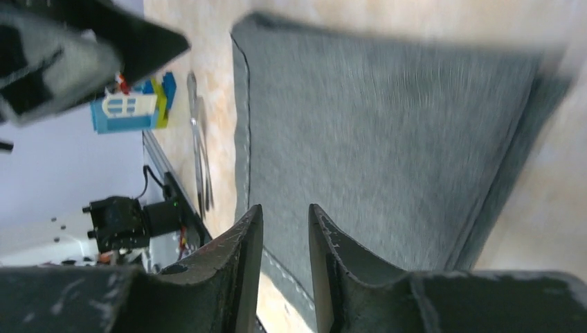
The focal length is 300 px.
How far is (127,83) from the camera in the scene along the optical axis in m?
0.251

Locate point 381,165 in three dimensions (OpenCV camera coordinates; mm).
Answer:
(55, -2, 189)

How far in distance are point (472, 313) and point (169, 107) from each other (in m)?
0.567

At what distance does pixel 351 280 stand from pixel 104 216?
52.6cm

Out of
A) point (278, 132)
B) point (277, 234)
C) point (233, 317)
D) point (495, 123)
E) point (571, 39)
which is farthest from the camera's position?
point (277, 234)

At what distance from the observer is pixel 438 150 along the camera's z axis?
0.517ft

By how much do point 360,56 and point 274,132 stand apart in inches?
4.59

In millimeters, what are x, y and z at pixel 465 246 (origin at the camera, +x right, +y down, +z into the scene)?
(89, 40, 153)

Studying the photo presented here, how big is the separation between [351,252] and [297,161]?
6.91 inches

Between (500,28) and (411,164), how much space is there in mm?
76

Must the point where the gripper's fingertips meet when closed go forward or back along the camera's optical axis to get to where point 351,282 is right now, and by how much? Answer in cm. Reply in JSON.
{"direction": "back", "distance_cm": 9.3}

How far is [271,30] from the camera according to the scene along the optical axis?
256mm

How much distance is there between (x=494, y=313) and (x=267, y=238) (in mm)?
308

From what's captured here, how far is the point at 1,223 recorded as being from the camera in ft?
2.226

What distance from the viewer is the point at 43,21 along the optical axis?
0.167 metres

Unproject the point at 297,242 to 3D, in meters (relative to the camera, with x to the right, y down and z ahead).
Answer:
(0.003, 0.069, 0.282)

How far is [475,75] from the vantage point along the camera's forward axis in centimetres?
13.7

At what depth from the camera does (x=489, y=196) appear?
0.140m

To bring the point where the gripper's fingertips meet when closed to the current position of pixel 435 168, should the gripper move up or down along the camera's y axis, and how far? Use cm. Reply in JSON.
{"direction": "up", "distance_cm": 2.0}

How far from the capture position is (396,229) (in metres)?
0.188

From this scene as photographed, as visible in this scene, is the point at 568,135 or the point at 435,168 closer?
the point at 568,135

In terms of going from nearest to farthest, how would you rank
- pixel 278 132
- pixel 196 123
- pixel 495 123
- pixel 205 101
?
1. pixel 495 123
2. pixel 278 132
3. pixel 205 101
4. pixel 196 123

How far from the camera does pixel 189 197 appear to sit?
1.775 ft

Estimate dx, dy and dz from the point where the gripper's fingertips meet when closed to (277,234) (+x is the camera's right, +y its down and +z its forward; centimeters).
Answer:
(-1.2, 4.8, 15.9)

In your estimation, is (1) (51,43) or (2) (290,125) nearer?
(1) (51,43)

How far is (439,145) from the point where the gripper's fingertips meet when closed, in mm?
88

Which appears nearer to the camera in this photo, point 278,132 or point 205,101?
point 278,132
